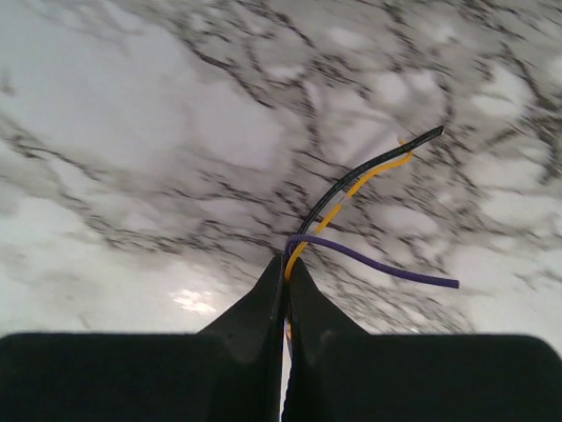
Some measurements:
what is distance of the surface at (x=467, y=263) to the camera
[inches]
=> 5.8
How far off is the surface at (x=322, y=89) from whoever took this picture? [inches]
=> 5.2
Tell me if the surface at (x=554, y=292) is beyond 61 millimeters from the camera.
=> yes
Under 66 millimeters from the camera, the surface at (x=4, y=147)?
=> no
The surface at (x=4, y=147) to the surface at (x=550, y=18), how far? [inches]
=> 7.1
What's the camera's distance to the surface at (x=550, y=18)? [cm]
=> 12.1
